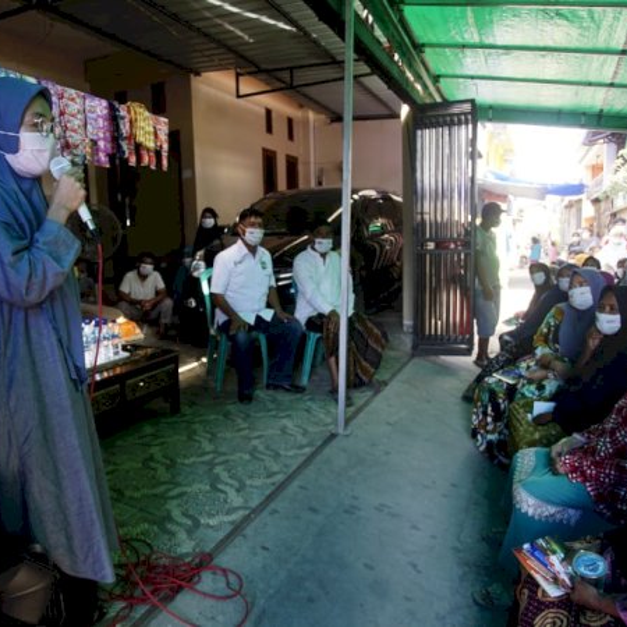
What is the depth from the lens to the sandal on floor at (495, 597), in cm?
229.9
